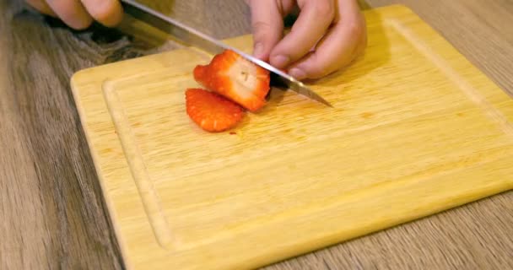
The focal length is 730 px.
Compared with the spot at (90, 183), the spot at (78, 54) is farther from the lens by 8.0 cm.
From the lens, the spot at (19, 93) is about 45.0 cm away.
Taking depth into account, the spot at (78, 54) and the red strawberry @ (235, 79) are 12.4 cm apart.
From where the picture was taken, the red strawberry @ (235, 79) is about 41.6 cm away.
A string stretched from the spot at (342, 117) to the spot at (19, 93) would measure 19.8 cm.
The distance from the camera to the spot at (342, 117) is 42.0 cm.
